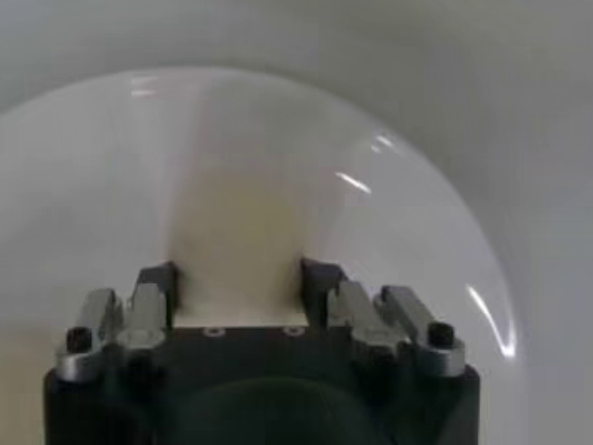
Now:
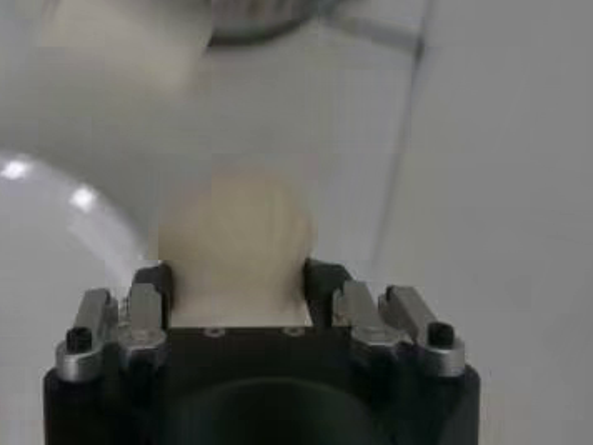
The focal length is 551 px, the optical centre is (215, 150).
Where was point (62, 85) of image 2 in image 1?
out of view
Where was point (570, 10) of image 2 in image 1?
out of view
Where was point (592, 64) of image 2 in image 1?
out of view
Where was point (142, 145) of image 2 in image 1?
[448, 44]
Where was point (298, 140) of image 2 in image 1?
out of view
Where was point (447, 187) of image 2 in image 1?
out of view
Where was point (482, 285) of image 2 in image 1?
out of view
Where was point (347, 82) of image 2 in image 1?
out of view
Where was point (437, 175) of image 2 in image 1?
out of view
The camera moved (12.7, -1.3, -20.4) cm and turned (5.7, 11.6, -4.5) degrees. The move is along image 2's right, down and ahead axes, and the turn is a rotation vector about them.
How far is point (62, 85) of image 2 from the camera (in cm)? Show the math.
In image 1: out of view, so can't triangulate
Depth by eye ≈ 47.3 cm
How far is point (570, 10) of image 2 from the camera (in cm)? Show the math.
In image 1: out of view, so can't triangulate
Depth by eye ≈ 56.9 cm
